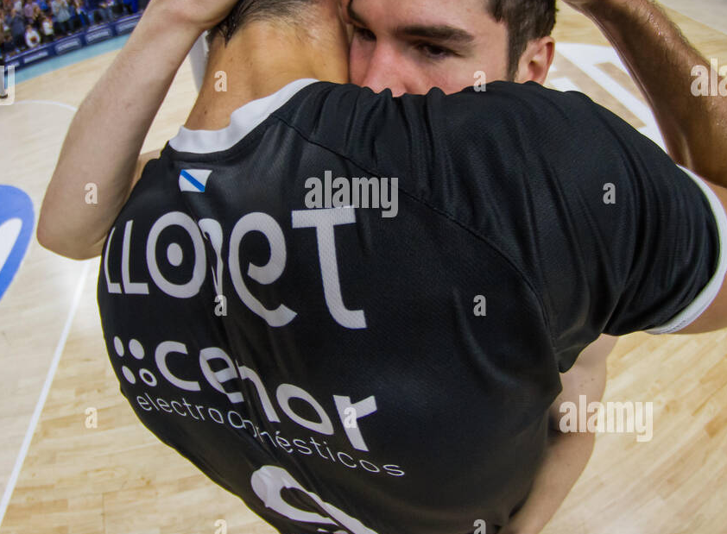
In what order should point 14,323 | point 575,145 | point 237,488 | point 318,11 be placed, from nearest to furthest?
point 575,145 → point 318,11 → point 237,488 → point 14,323

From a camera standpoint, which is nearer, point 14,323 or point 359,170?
point 359,170

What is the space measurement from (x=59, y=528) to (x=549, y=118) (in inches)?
178

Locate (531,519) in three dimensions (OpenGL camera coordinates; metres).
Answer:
(0.44, -0.66, -1.58)

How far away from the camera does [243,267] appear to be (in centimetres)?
90

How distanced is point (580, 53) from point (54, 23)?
12459mm

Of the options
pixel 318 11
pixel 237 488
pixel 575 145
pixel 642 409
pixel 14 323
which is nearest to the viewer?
pixel 575 145

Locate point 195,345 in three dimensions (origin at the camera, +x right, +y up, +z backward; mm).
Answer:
(-297, -137, -1032)

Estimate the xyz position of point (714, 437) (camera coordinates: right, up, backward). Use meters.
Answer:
(2.57, -1.24, -4.40)

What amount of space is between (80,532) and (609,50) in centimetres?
1032

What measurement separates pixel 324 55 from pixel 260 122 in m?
0.26

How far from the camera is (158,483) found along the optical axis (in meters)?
4.33

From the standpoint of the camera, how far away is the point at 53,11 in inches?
556

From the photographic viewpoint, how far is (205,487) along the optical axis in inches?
170

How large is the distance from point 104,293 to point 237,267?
392mm

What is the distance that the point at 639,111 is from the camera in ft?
26.1

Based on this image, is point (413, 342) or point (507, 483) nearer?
point (413, 342)

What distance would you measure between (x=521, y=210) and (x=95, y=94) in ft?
2.95

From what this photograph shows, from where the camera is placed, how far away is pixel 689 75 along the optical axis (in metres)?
1.30

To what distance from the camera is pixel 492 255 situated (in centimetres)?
80

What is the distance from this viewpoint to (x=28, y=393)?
5.14 m

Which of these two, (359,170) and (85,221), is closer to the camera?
(359,170)

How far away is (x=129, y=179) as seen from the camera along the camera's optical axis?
4.04 feet
